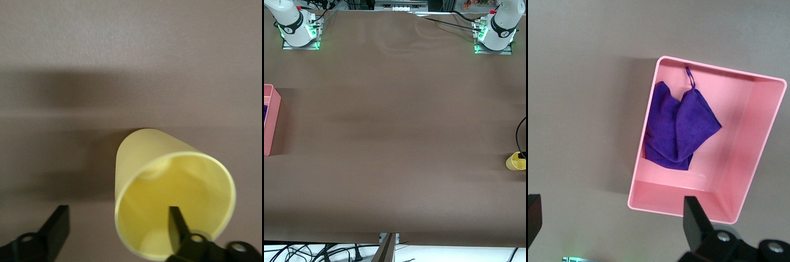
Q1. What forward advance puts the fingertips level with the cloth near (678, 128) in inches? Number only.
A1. 14.5

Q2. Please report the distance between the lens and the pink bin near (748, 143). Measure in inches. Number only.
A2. 20.6

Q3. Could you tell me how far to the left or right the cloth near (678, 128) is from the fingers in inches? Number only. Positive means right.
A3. +4.6

